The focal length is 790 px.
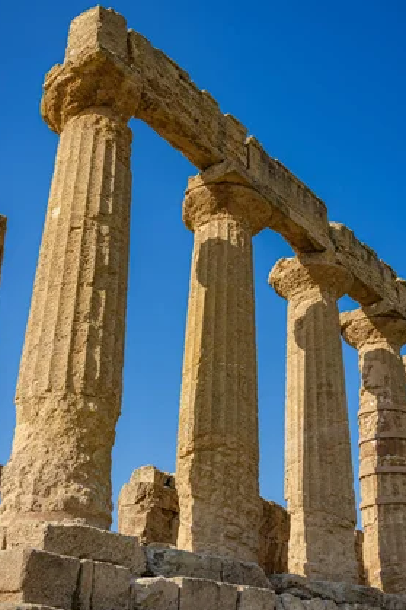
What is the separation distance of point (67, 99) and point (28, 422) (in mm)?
4724

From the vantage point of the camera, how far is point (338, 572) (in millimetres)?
12338

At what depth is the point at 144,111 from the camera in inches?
470

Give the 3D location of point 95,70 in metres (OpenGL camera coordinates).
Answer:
(-1.45, 3.14, -10.75)

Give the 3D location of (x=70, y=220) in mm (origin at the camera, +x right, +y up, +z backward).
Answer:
(-1633, 1039, -9783)

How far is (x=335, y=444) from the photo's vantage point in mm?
13554

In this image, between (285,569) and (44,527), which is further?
(285,569)

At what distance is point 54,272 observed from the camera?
9.46 m

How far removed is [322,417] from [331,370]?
922mm

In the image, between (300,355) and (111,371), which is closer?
(111,371)

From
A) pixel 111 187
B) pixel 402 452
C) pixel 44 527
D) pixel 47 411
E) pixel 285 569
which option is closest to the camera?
pixel 44 527

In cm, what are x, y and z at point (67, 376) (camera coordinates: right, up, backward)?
(-150, -79, -868)

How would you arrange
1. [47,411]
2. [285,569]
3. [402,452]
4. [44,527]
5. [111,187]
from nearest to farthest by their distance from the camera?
[44,527]
[47,411]
[111,187]
[285,569]
[402,452]

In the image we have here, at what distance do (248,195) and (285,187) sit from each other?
1792 millimetres

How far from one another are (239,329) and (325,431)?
294cm

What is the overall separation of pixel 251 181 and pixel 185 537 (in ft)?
20.1

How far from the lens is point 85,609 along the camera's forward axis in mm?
6760

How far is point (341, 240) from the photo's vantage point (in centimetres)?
1612

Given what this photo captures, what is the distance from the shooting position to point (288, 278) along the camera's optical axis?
15.3m

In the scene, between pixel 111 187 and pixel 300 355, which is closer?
pixel 111 187

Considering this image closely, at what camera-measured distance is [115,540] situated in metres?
7.57

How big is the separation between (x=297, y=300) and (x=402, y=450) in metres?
3.92

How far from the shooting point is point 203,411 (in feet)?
36.7
